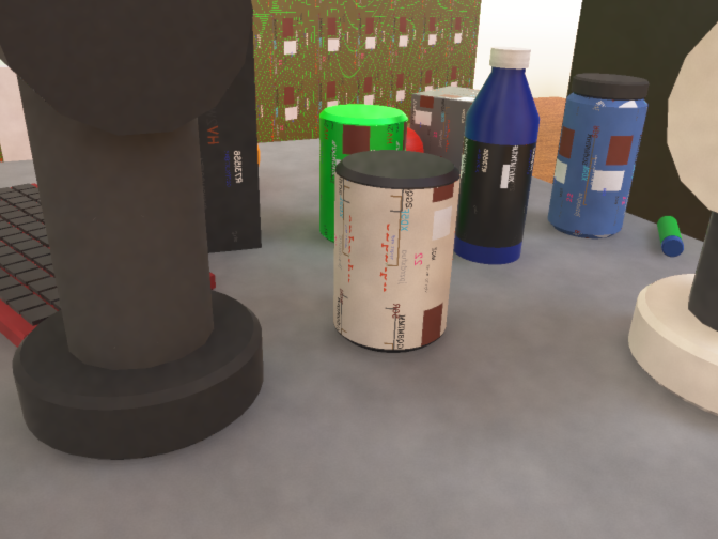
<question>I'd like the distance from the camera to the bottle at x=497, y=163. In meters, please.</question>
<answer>It's roughly 0.474 m from the lens.</answer>
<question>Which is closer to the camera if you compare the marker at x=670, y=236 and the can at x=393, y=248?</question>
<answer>The can.</answer>
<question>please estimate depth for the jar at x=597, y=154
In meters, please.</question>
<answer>Roughly 0.534 m.</answer>
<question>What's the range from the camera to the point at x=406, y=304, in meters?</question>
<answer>I'd estimate 0.362 m.</answer>
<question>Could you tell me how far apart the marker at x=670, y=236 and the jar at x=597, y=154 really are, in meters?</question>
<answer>Best guess: 0.096 m.</answer>
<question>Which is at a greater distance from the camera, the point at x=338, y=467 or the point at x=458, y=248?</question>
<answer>Looks like the point at x=458, y=248.</answer>
